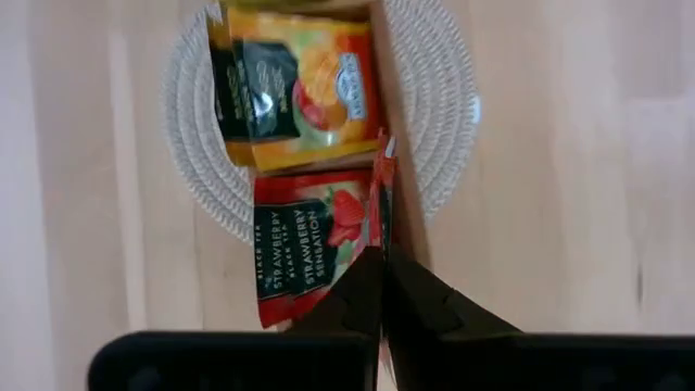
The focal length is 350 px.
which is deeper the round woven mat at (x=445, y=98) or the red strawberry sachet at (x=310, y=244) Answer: the round woven mat
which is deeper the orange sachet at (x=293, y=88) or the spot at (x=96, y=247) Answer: the spot at (x=96, y=247)
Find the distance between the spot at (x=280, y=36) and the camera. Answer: 15.9 cm
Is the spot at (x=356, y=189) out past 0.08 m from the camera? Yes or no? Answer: yes
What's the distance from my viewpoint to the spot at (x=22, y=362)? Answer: 21.7 cm
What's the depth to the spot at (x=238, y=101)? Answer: 15.2 cm
